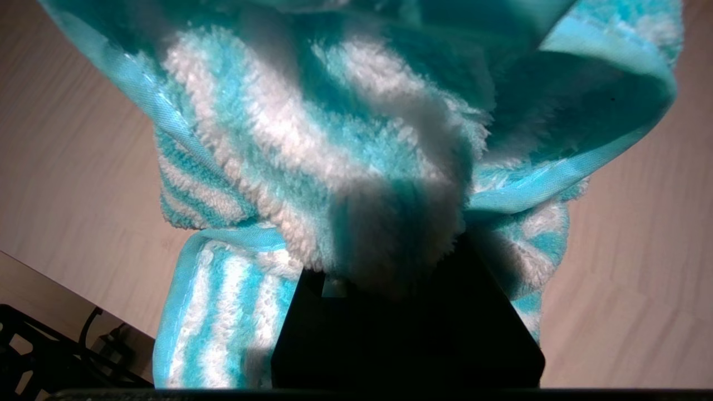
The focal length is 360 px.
### what is distance of point [83, 112] to the camera
In cm, please.
About 30 centimeters.

### How far back from the lens is point [92, 179], in cm?
About 28 centimeters.

### How much distance separates the camera from point [84, 79], in cm?
About 30 centimeters.

### How far are point [653, 166] and point [92, 179] from each other, in cm?
About 41 centimeters.

### Less than 10 centimeters from the camera: is that where point [653, 166] is?
Nope.

